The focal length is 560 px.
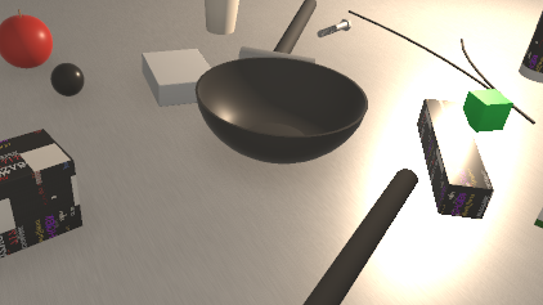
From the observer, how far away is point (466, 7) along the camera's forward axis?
1.19 metres

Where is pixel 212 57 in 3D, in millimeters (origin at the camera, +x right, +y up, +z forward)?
(-93, 145, 881)

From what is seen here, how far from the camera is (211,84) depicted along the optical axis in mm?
688

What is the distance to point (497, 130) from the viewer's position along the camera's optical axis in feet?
2.51

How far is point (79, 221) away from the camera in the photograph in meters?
0.52

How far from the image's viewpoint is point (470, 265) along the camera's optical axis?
535mm

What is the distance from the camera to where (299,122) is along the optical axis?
72.0 centimetres

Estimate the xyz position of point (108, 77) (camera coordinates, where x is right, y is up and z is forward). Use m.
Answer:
(-0.231, 0.105, 0.790)

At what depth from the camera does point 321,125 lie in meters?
0.71

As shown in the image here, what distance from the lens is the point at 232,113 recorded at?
705 mm

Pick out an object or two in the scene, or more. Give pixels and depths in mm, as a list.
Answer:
- block (487, 110): 739 mm
